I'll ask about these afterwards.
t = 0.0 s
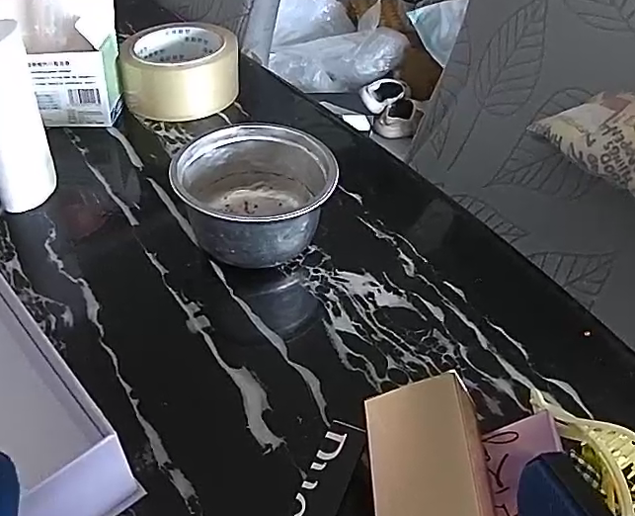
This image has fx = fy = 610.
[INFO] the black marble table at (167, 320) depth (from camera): 337 millimeters
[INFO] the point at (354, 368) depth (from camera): 324 millimeters
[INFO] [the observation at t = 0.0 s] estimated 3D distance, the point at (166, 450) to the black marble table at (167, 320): 83 millimeters
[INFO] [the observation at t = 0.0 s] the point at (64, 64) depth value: 433 millimeters
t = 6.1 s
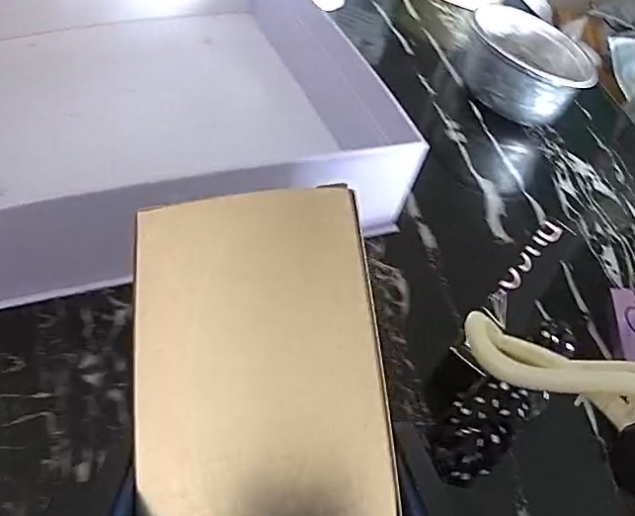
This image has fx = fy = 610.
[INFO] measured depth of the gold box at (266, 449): 96 millimeters
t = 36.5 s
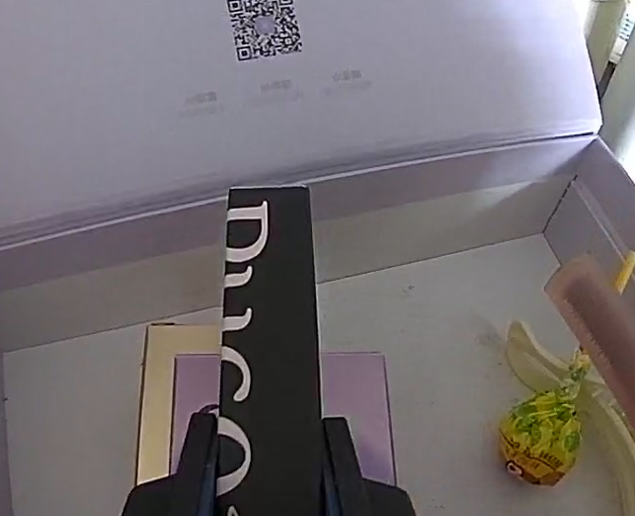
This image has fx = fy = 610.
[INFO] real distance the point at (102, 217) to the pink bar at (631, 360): 142 millimeters
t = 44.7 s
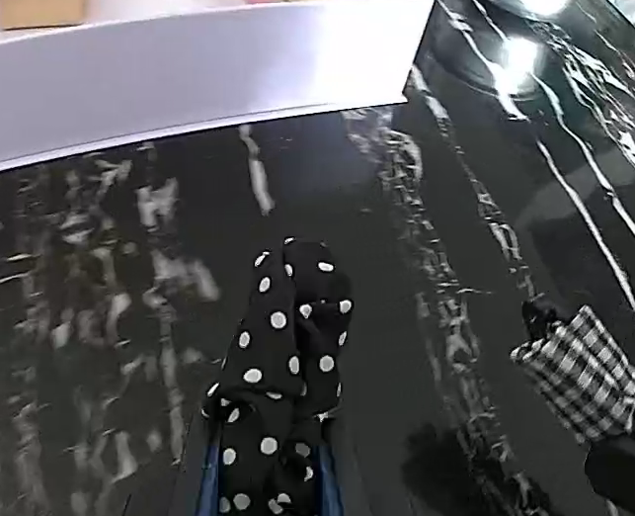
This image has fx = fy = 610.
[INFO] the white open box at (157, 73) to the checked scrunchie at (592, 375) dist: 180 millimeters
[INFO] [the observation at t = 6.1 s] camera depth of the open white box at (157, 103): 337 millimeters
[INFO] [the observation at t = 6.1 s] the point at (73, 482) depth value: 199 millimeters
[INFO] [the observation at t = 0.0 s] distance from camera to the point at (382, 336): 340 millimeters
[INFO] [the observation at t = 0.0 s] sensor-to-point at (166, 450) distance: 279 millimeters
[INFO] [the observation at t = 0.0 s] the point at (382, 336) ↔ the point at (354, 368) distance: 28 millimeters
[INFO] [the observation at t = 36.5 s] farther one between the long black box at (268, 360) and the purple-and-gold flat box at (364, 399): the purple-and-gold flat box
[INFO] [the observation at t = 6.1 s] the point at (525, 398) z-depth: 242 millimeters
